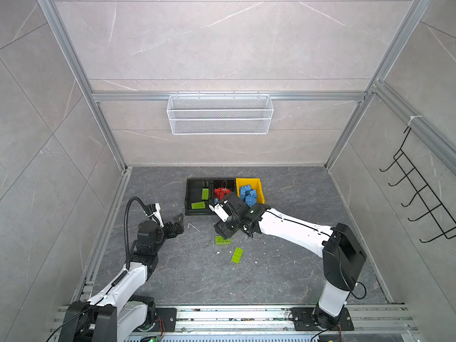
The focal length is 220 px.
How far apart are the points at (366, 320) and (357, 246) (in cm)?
48.3
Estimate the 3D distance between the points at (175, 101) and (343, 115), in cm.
78.9
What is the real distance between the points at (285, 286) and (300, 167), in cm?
67.6
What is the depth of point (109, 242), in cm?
94.7
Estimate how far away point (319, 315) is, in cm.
65.8
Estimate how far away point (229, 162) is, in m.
1.261
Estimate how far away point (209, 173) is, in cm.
120.1
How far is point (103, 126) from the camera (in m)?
1.028
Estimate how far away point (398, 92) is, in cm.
81.1
